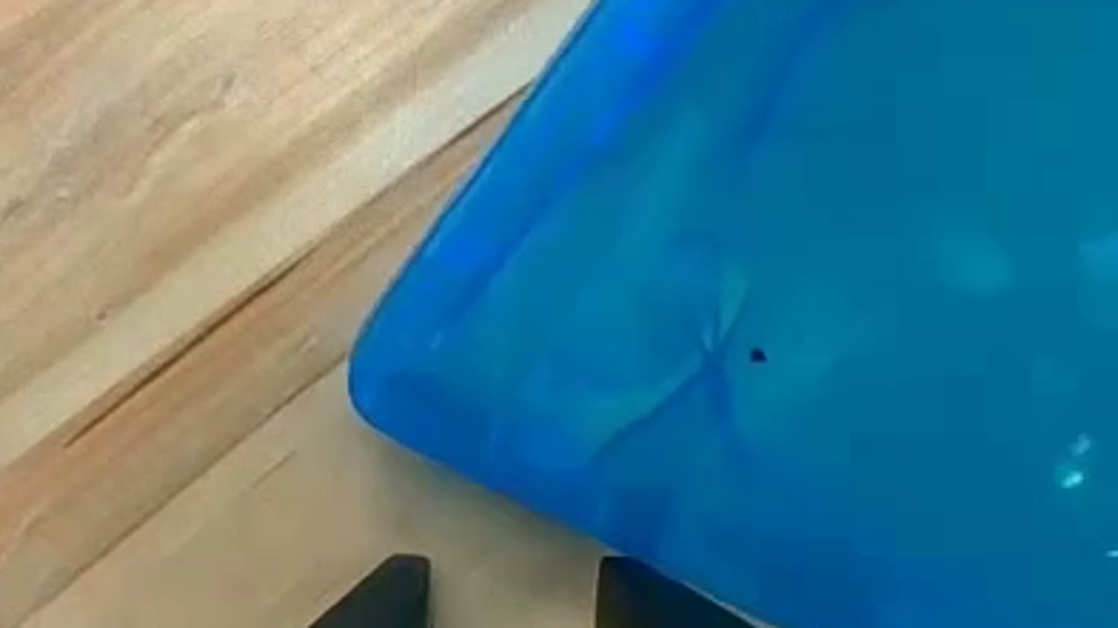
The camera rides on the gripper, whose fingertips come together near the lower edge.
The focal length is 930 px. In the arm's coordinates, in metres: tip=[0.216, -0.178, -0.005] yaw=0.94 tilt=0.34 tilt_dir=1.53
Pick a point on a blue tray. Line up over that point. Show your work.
Blue tray: at (868, 312)
Going straight down, the gripper lands at: (531, 601)
Error right in the picture ≈ 0.035 m
Error up in the picture ≈ 0.034 m
Picture right, in the arm's axes = (cos(yaw), sin(yaw)) = (cos(0.94), sin(0.94)) = (0.590, 0.808)
Picture up, in the arm's axes = (-sin(yaw), cos(yaw)) = (-0.808, 0.590)
Move = error right × picture right + error up × picture up = 0.035 × (0.590, 0.808) + 0.034 × (-0.808, 0.590) = (-0.007, 0.048) m
Target = tip + move = (0.216, -0.178) + (-0.007, 0.048) = (0.209, -0.130) m
Length of the move = √((-0.007)² + 0.048²) = 0.049 m
Lined up before moving (within 0.02 m)? 0.049 ≥ 0.02, so no
